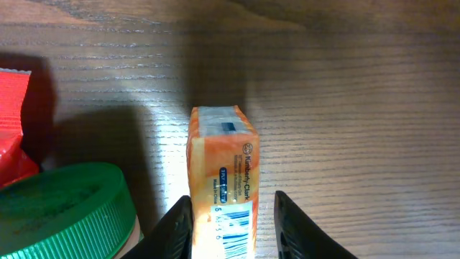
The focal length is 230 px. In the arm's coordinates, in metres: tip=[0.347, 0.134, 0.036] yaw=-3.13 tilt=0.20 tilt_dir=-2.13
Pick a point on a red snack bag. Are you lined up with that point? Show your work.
Red snack bag: pixel (18, 167)
Spot straight below the gripper: (227, 214)
Error right in the picture ~ -0.098 m
Error up in the picture ~ 0.011 m
Picture right, in the arm's axes = (cos(yaw), sin(yaw)) = (cos(-3.13), sin(-3.13)) = (-1.000, -0.012)
Picture up, in the arm's axes = (-sin(yaw), cos(yaw)) = (0.012, -1.000)
Move = error right * picture right + error up * picture up = -0.098 * (-1.000, -0.012) + 0.011 * (0.012, -1.000) = (0.098, -0.010) m
Goal = tip + move = (0.347, 0.134) + (0.098, -0.010) = (0.445, 0.124) m
Distance to move = sqrt(0.098**2 + (-0.010)**2) = 0.099 m
Lined up (within 0.02 m)? 0.099 >= 0.02, so no
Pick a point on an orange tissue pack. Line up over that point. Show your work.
Orange tissue pack: pixel (223, 143)
Spot straight below the gripper: (227, 214)
Error right in the picture ~ -0.003 m
Error up in the picture ~ 0.033 m
Picture right, in the arm's axes = (cos(yaw), sin(yaw)) = (cos(-3.13), sin(-3.13)) = (-1.000, -0.012)
Picture up, in the arm's axes = (-sin(yaw), cos(yaw)) = (0.012, -1.000)
Move = error right * picture right + error up * picture up = -0.003 * (-1.000, -0.012) + 0.033 * (0.012, -1.000) = (0.003, -0.033) m
Goal = tip + move = (0.347, 0.134) + (0.003, -0.033) = (0.350, 0.101) m
Distance to move = sqrt(0.003**2 + (-0.033)**2) = 0.033 m
Already lined up (within 0.02 m)? 0.033 >= 0.02, so no
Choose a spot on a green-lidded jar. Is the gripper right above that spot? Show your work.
Green-lidded jar: pixel (69, 219)
Spot straight below the gripper: (227, 214)
Error right in the picture ~ -0.059 m
Error up in the picture ~ 0.004 m
Picture right, in the arm's axes = (cos(yaw), sin(yaw)) = (cos(-3.13), sin(-3.13)) = (-1.000, -0.012)
Picture up, in the arm's axes = (-sin(yaw), cos(yaw)) = (0.012, -1.000)
Move = error right * picture right + error up * picture up = -0.059 * (-1.000, -0.012) + 0.004 * (0.012, -1.000) = (0.059, -0.003) m
Goal = tip + move = (0.347, 0.134) + (0.059, -0.003) = (0.406, 0.131) m
Distance to move = sqrt(0.059**2 + (-0.003)**2) = 0.059 m
Lined up (within 0.02 m)? 0.059 >= 0.02, so no
